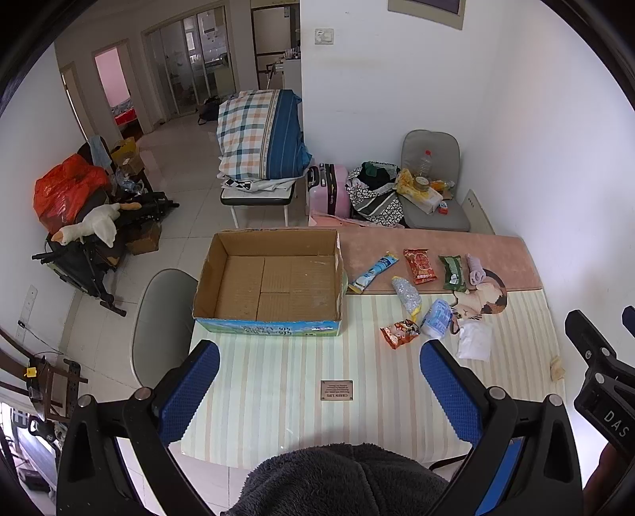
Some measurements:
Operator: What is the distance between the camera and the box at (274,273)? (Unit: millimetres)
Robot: approximately 672 millimetres
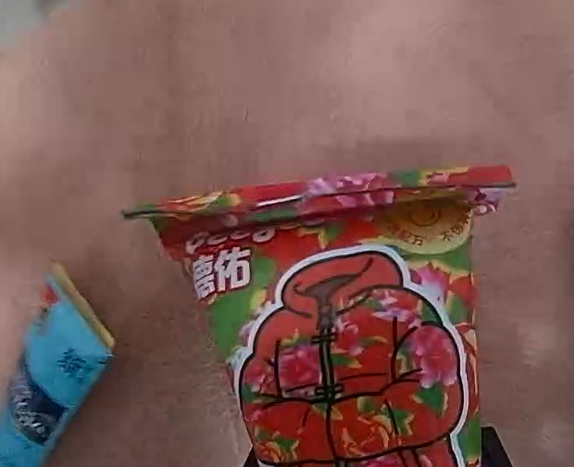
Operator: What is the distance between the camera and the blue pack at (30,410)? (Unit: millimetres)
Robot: approximately 160 millimetres
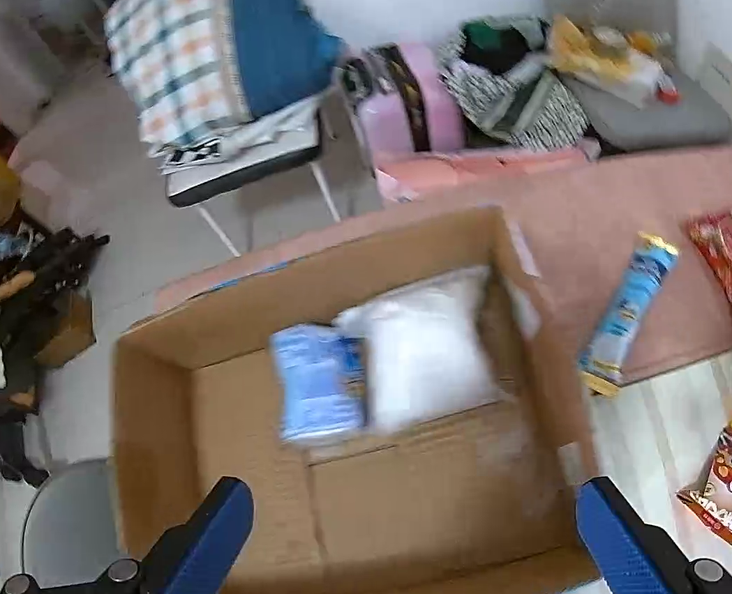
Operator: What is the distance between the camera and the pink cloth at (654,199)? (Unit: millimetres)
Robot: approximately 378 millimetres
